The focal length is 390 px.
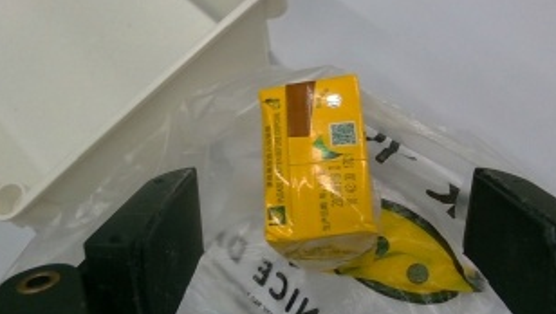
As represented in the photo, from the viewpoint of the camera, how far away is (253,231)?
247 millimetres

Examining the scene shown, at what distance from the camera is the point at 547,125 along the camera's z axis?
23.7cm

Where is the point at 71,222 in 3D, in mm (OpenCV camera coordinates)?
(-98, 32, 194)

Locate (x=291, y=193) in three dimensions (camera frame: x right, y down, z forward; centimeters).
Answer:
(0.5, 1.3, 14.0)

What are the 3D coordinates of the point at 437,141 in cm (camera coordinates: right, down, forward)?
(10.1, -1.0, 24.1)

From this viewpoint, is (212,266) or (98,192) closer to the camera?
(98,192)

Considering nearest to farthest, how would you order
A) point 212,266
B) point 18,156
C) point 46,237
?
point 46,237 → point 212,266 → point 18,156

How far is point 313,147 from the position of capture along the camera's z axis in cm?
14.5

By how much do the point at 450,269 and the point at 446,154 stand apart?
7.0cm

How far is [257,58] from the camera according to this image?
10.20 inches

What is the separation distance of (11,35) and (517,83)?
39.6 cm

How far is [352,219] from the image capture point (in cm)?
13.3

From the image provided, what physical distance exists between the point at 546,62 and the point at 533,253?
24.1 centimetres

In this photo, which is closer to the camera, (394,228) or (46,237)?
(46,237)

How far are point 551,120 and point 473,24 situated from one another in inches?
3.47

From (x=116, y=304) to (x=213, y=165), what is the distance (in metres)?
0.19

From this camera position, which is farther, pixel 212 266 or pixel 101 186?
pixel 212 266

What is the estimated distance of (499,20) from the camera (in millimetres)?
273

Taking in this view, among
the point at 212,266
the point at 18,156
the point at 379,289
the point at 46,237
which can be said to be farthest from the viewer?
the point at 18,156

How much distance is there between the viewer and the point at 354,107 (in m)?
0.15

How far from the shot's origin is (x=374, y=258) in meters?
0.23

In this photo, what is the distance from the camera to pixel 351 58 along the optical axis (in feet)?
0.93

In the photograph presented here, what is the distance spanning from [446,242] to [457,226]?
1.1cm
